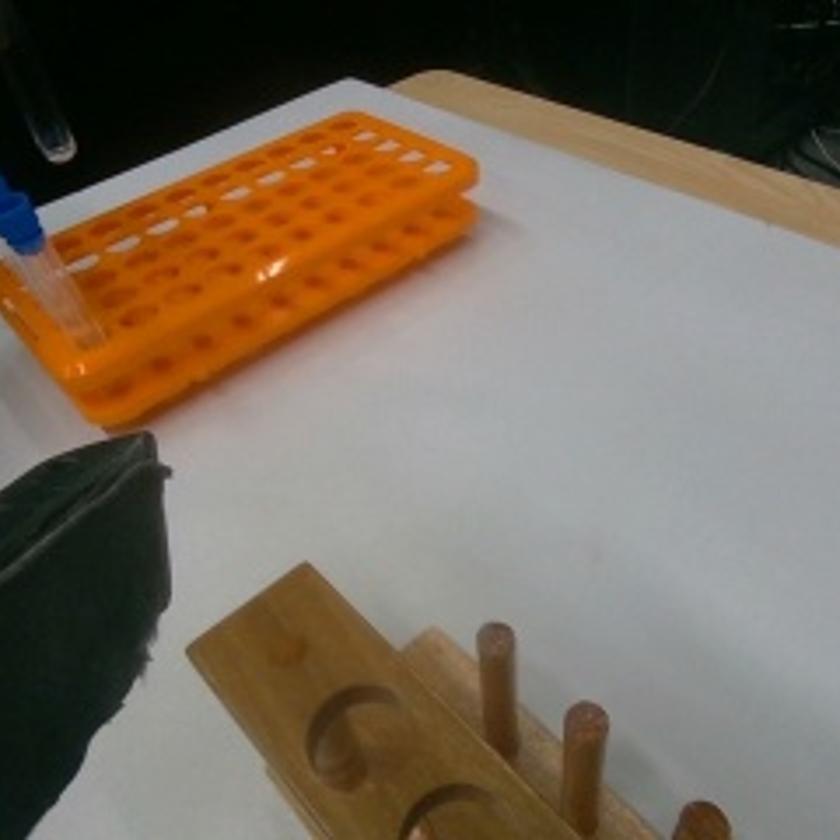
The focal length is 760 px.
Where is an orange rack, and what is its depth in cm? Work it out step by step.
Position in the image: (229, 257)
Edge pixels: (35, 355), (469, 159)
Span in the image = sqrt((469 - 35)^2 + (355 - 159)^2) = 476 px
Actual span: about 23.9 cm
Depth = focal length * actual span / span in the image = 760 * 23.9 / 476 = 38.2 cm
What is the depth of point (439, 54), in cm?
157.4
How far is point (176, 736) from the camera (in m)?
0.247
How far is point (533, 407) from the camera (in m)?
0.344
